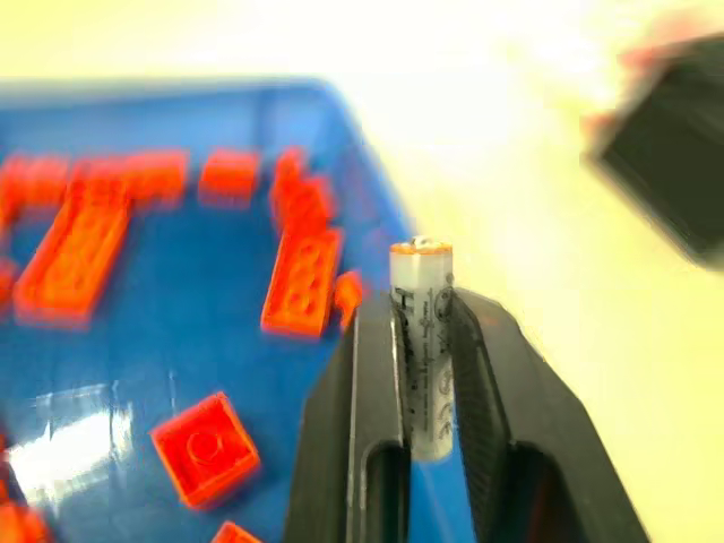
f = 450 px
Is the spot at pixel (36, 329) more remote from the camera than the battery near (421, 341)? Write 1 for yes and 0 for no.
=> 1
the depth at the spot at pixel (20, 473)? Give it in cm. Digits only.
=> 17.5
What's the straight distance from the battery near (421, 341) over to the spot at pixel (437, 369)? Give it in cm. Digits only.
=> 0.8
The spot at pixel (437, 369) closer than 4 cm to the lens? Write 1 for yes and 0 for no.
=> 0
